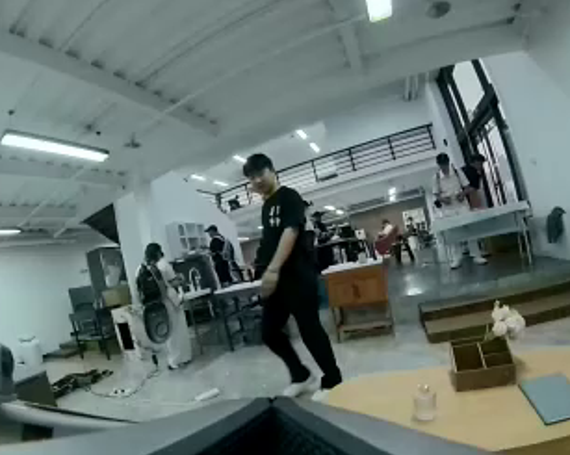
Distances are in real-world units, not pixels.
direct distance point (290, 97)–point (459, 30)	1.90 meters
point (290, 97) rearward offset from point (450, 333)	1.07 meters
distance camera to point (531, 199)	2.93 meters
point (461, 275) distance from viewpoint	2.88 meters
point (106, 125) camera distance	2.65 meters
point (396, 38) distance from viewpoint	2.39 meters
